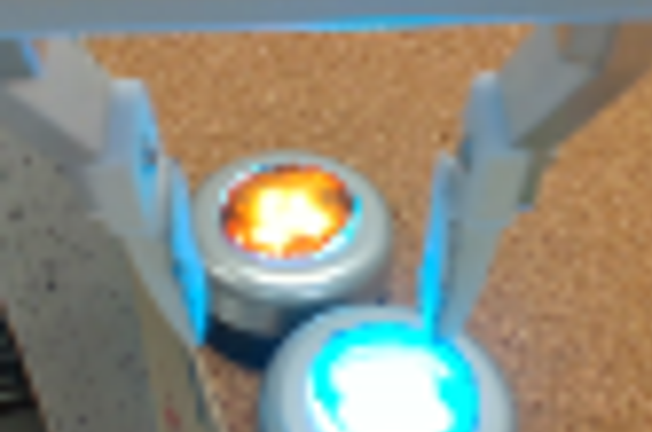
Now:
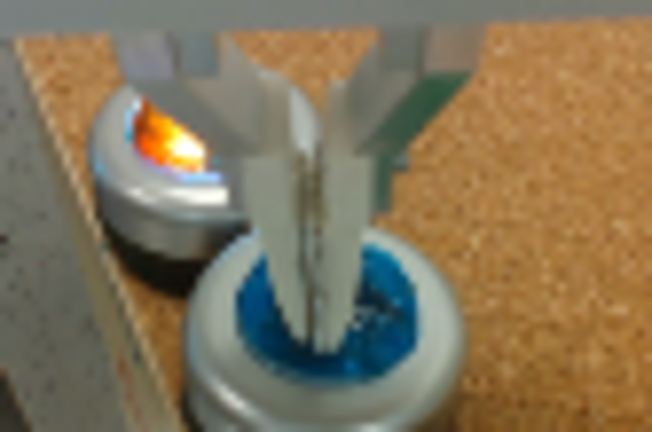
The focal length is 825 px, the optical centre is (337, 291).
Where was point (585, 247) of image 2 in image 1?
[627, 343]
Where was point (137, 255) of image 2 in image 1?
[214, 324]
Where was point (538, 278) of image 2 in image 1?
[582, 372]
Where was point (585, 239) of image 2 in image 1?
[627, 336]
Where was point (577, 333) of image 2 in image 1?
[617, 428]
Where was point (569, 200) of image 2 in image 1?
[614, 298]
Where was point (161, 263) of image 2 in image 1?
[234, 333]
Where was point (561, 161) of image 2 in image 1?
[608, 260]
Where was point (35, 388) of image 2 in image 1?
[66, 422]
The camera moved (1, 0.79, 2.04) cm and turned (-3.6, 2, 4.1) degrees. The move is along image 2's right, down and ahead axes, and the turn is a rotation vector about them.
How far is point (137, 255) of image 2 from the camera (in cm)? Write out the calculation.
In image 1: (214, 324)
Lens distortion: small
With the camera's turn undone = (214, 324) rotated by (3.6, -2, -4.1) degrees = (185, 282)
Disparity in x = 185 - 137 = 48 px
Pixels from centre = 185 - 337 = -152 px
Depth = (focal length * move right - pixels from centre * move ahead) / disparity = (825 * 1 - (-152) * 2.04) / 48 = (825 - (-310.08)) / 48 = 1135.08 / 48 = 23.6 cm
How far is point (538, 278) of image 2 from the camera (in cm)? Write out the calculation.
In image 1: (582, 372)
Lens distortion: small
With the camera's turn undone = (582, 372) rotated by (3.6, -2, -4.1) degrees = (553, 303)
Disparity in y = 303 - 278 = 25 px
Pixels from centre = 303 - 291 = 12 px
Depth = (focal length * move down - pixels from centre * move ahead) / disparity = (825 * 0.79 - 12 * 2.04) / 25 = (651.75 - 24.48) / 25 = 627.27 / 25 = 25.1 cm
